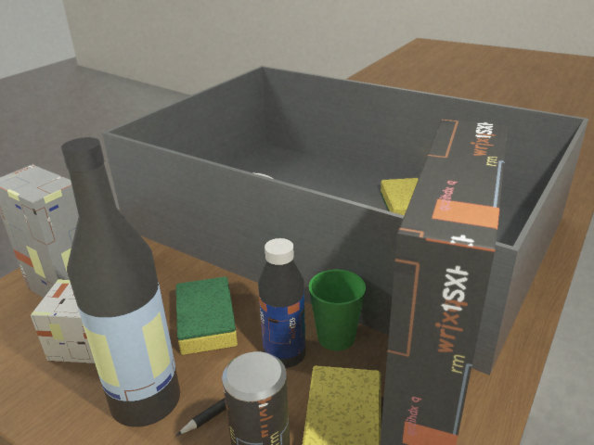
[request] In this picture, how far from the camera is the sponge located at column 204, row 315 in millimeters?
[reply] The sponge located at column 204, row 315 sits about 666 mm away.
[request] In this picture, how far from the camera is the box located at column 442, row 283 in millimeters?
[reply] The box located at column 442, row 283 sits about 329 mm away.
[request] In this picture, how far from the camera is the bottle located at column 282, row 304 in millimeters?
[reply] The bottle located at column 282, row 304 sits about 580 mm away.
[request] In this picture, how far from the camera is point column 559, row 192 in millimeters?
[reply] Point column 559, row 192 sits about 724 mm away.
[request] In this picture, how far from the camera is point column 364, row 78 in millimeters?
[reply] Point column 364, row 78 sits about 1562 mm away.
[request] In this picture, how far from the camera is point column 458, row 317 in millimeters?
[reply] Point column 458, row 317 sits about 337 mm away.
[request] How far from the cup located at column 337, row 316 is the sponge located at column 204, row 315 in millimeters?
[reply] About 167 mm, straight-line.
